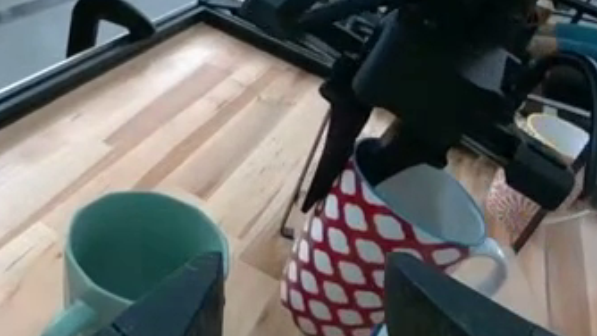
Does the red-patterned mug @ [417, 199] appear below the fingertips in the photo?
No.

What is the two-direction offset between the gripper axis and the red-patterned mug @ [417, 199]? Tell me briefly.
You'd move 0.079m right and 0.069m down.

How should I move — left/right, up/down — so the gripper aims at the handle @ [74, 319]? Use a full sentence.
Pointing the fingers straight at the handle @ [74, 319] calls for a shift of 0.101m left and 0.105m down.

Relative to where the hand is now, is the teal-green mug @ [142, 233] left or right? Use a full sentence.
For alignment with the teal-green mug @ [142, 233], the direction of travel is left.

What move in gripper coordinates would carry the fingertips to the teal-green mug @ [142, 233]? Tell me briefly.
It's 0.083m left, 0.098m down and 0.227m forward in the gripper's frame.

